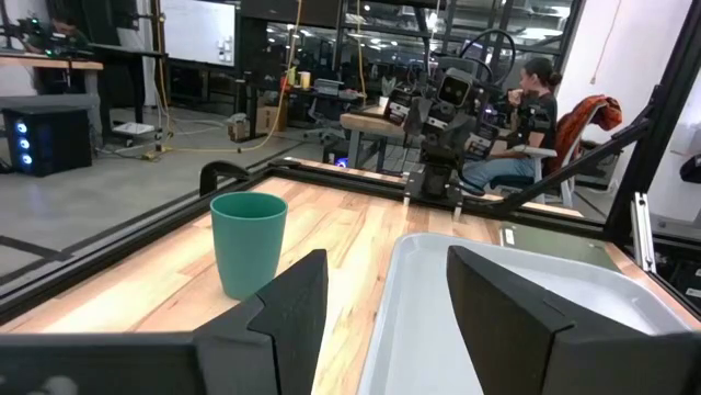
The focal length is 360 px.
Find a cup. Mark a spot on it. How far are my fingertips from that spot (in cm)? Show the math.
Where the fingertips would meet: at (387, 263), depth ≈ 11.0 cm
Cup: at (261, 230), depth ≈ 35.2 cm
Ahead = object depth − fingertip depth = 35.2 − 11.0 = 24.2 cm
Right of the fingertips ≈ -10.2 cm
Down from the fingertips ≈ 1.1 cm
Distance = √(ahead² + right² + down²) = √(24.2² + (-10.2)² + 1.1²) = 26.3 cm
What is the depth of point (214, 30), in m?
4.369
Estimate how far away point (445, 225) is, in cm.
67.2
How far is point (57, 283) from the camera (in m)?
0.355
